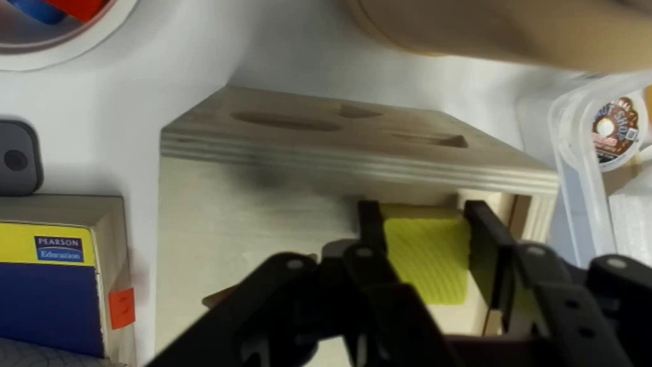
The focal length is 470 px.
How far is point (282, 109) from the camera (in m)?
0.23
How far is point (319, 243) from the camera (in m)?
0.18
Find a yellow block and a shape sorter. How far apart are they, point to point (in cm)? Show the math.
Yellow block: at (427, 261), depth ≈ 15.9 cm
Shape sorter: at (229, 210), depth ≈ 16.7 cm
Difference across the image ≈ 7.1 cm
Depth difference = 16.7 - 15.9 = 0.8 cm
Distance = √(difference across the image² + depth difference²) = √(7.1² + 0.8²) = 7.1 cm
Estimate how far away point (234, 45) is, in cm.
28.0
